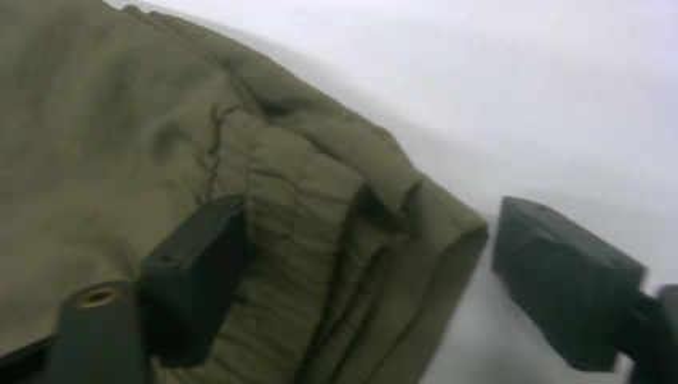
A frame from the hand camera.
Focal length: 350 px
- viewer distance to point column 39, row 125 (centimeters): 12.2
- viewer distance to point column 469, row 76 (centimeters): 12.4
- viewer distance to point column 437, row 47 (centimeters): 13.0
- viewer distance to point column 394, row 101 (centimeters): 12.8
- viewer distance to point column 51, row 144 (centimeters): 12.2
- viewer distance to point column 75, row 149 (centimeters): 12.0
